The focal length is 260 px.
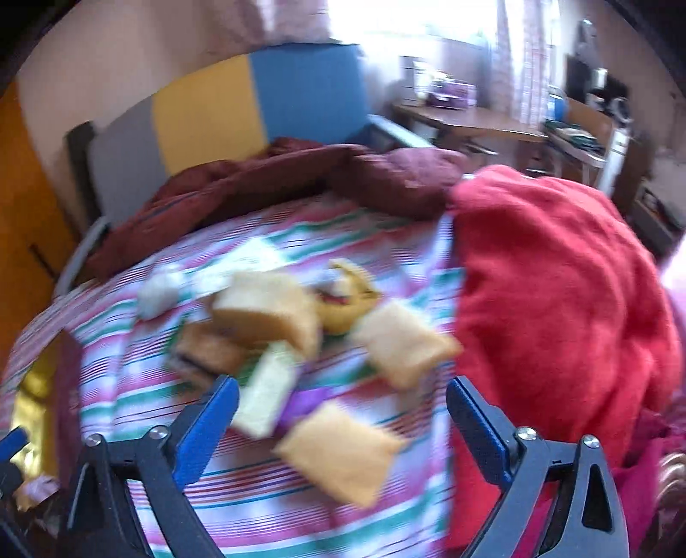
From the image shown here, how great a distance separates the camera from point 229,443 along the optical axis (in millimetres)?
194

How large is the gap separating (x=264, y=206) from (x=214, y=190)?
9.6 centimetres

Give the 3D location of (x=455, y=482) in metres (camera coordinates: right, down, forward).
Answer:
(0.083, 0.132, 0.145)

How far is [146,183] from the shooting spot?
2.345 ft

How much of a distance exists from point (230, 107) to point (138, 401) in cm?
88.9

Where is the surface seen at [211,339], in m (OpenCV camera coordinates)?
(-0.122, 0.036, 0.222)

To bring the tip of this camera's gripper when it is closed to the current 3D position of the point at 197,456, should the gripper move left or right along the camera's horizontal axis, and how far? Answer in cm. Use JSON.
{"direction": "left", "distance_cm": 5.0}

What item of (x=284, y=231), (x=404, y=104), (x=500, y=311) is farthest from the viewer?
(x=404, y=104)

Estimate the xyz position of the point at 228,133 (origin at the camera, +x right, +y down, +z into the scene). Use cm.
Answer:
(-38.7, -56.8, 70.5)

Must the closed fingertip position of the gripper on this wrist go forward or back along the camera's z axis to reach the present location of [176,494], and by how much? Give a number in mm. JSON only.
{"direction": "back", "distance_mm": 88}

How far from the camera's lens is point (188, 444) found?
0.065m

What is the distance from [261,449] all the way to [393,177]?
1.099ft

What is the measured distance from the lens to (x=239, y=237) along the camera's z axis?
0.380 metres

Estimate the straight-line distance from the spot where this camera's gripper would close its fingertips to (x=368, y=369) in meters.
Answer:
0.110

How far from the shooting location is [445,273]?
29.5 cm

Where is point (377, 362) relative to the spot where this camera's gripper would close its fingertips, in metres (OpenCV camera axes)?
(0.027, 0.012, 0.074)

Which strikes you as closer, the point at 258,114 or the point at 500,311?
the point at 500,311

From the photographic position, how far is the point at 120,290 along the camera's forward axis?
1.132 feet

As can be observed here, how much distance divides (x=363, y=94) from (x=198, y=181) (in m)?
0.658

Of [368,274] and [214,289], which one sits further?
[368,274]

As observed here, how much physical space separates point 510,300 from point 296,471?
0.763ft

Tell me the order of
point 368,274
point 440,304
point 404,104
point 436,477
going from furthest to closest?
point 404,104
point 368,274
point 440,304
point 436,477

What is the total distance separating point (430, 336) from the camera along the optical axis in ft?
0.633

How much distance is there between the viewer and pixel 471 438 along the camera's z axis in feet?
0.262

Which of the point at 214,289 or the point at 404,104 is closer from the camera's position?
the point at 214,289

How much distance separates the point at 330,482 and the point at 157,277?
0.310 metres

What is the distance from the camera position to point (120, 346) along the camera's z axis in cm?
27.9
